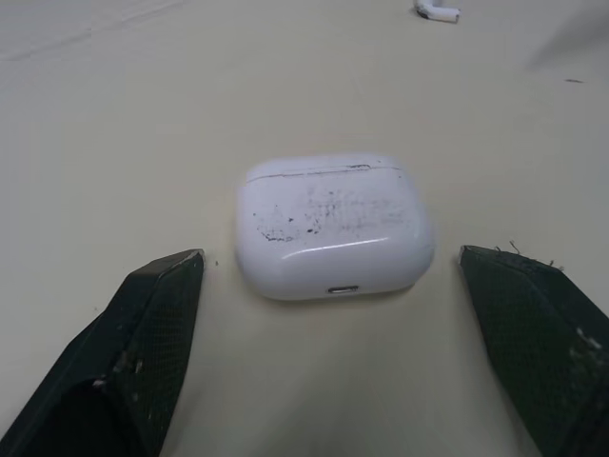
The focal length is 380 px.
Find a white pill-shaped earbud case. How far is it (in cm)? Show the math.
Position in the image: (333, 226)
Endpoints: (237, 233), (428, 219)
Size in the image = √((428 − 237)² + (233 − 219)²) = 192 px
Real size ≈ 4.7 cm
Depth = focal length × real size ÷ size in the image = 380 × 4.7 ÷ 192 = 9.3 cm
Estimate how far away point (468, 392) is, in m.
0.09
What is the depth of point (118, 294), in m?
0.07
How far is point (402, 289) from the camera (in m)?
0.10
